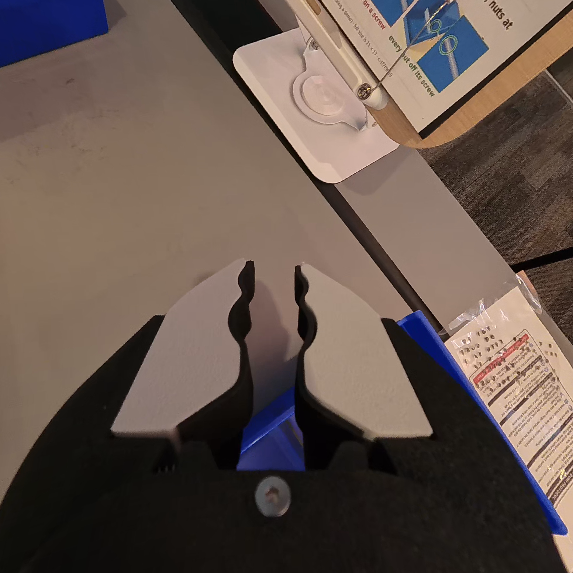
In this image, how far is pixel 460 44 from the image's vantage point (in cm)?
21.7

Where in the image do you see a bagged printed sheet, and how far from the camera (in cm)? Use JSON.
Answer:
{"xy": [526, 414], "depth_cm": 38.9}

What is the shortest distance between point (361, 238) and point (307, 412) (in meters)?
0.340

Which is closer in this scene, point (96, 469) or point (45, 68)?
point (96, 469)

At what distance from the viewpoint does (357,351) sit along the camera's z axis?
0.082m

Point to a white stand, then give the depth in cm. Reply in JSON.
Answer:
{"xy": [312, 108], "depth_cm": 40.0}

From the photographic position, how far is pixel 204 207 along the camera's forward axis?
33.8cm

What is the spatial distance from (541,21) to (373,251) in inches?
9.18

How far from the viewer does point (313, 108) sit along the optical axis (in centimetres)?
40.0

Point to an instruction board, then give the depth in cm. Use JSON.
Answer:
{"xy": [419, 12], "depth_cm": 22.2}

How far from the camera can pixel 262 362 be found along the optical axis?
31.4cm

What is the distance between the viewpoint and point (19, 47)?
12.07 inches

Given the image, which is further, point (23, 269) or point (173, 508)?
point (23, 269)

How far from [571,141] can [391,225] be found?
2246 mm

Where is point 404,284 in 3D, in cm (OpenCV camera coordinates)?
(15.0, -0.1, 38.7)

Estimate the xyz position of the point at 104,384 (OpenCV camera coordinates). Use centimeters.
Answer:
(-4.3, 2.4, 6.9)

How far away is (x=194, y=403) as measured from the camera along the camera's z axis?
0.066 metres

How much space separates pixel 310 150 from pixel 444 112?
0.613ft

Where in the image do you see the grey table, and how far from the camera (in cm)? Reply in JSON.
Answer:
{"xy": [55, 223], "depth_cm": 29.0}

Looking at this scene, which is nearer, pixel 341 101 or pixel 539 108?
pixel 341 101

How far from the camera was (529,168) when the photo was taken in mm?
1669
